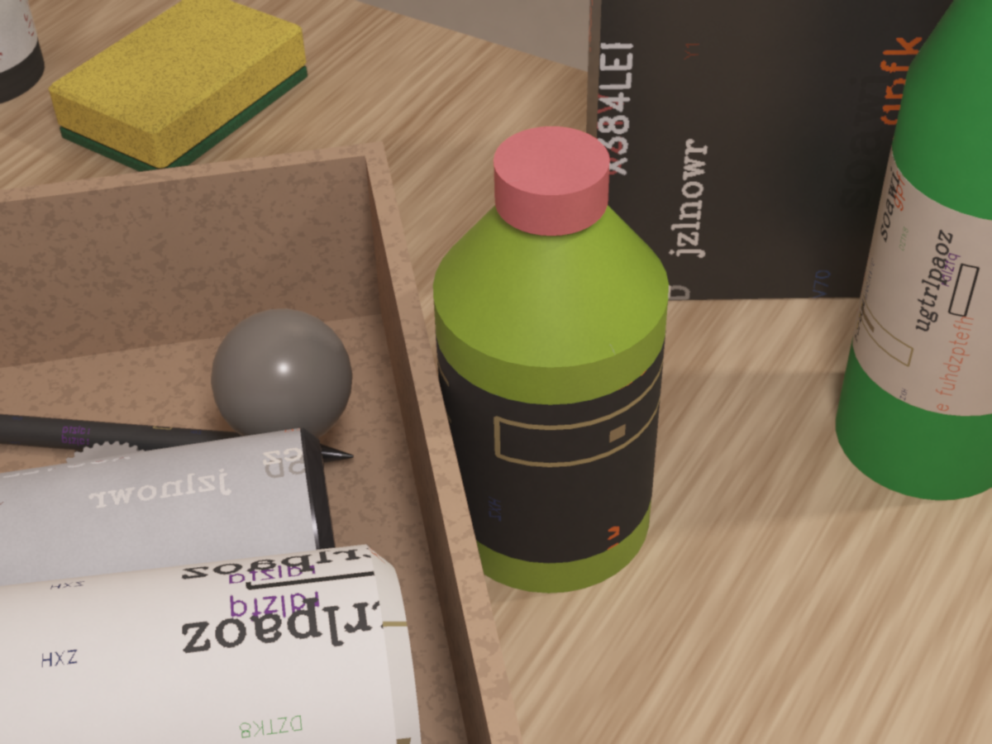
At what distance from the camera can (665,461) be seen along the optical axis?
0.488 metres

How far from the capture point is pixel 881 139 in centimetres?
49.4

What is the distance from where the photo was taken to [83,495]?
0.391 metres

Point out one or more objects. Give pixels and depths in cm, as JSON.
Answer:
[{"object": "bottle", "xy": [552, 367], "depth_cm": 38.1}]

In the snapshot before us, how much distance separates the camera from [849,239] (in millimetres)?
525

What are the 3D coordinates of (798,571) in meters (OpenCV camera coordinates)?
(0.095, 0.062, 0.454)

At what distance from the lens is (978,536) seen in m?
0.462

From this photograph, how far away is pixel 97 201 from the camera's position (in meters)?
0.482

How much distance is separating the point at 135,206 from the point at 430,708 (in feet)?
0.642

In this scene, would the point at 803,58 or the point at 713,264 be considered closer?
the point at 803,58

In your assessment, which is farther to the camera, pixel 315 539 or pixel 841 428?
pixel 841 428

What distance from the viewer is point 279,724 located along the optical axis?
319 mm

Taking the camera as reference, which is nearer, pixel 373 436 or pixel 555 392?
pixel 555 392

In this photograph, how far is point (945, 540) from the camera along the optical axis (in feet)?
1.514

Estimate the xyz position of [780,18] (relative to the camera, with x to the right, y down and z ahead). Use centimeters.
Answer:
(9.1, -11.3, 46.1)

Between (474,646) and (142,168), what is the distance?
33.3 centimetres

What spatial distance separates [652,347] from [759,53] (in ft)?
0.422

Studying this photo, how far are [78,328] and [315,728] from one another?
0.801ft
